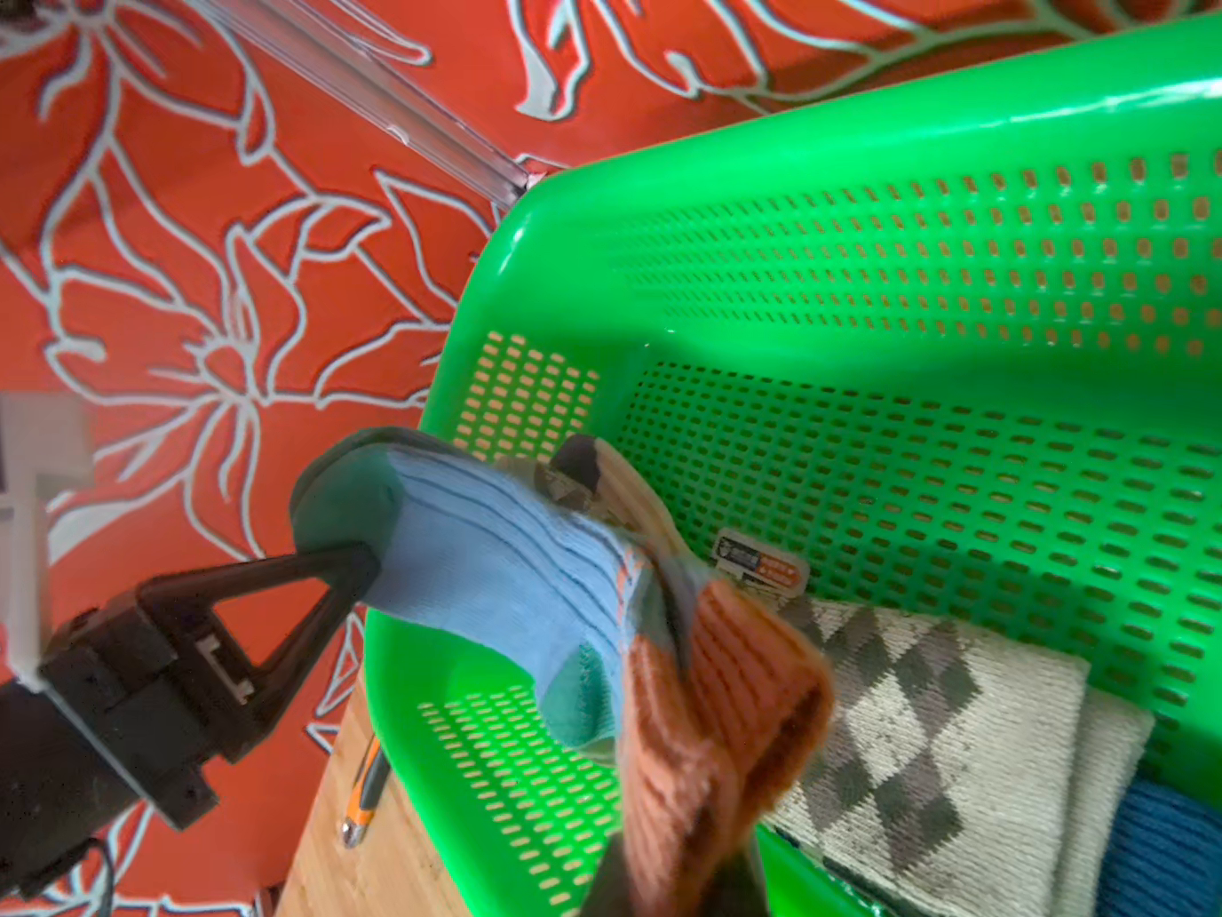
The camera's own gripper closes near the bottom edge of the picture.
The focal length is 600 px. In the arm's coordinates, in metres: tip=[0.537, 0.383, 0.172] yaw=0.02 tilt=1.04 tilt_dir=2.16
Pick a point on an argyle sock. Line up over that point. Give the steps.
Argyle sock: pixel (929, 729)
Where the gripper would land: (948, 816)
Error right in the picture ≈ -0.003 m
Error up in the picture ≈ 0.023 m
Picture right, in the arm's axes = (cos(yaw), sin(yaw)) = (cos(0.02), sin(0.02)) = (1.000, 0.020)
Picture up, in the arm's axes = (-sin(yaw), cos(yaw)) = (-0.020, 1.000)
Move = error right · picture right + error up · picture up = -0.003 · (1.000, 0.020) + 0.023 · (-0.020, 1.000) = (-0.003, 0.023) m
New position = tip + move = (0.537, 0.383) + (-0.003, 0.023) = (0.534, 0.406) m
Length of the move = √((-0.003)² + 0.023²) = 0.023 m
Lined up before moving (within 0.02 m)? 0.023 ≥ 0.02, so no
